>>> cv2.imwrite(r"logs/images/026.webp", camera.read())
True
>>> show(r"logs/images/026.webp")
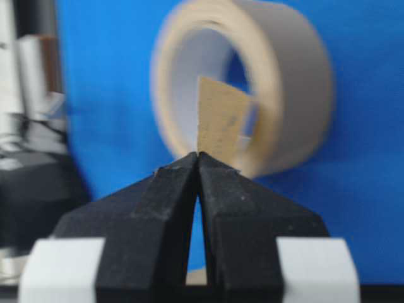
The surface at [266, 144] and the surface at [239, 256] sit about 128 millimetres from each other.
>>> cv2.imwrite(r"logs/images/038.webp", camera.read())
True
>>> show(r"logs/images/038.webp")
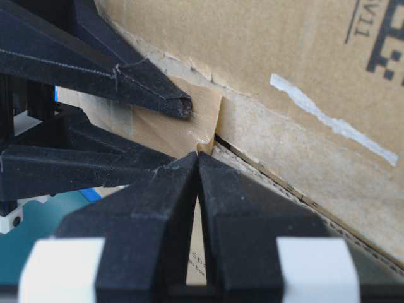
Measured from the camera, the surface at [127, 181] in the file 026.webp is 397 millimetres away.
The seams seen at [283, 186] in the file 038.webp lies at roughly 133 millimetres from the camera.
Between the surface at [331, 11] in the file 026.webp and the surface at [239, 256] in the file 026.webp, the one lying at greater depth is the surface at [331, 11] in the file 026.webp.
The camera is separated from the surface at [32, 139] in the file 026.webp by 544 millimetres.
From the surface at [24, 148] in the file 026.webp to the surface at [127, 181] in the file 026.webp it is 244 millimetres.
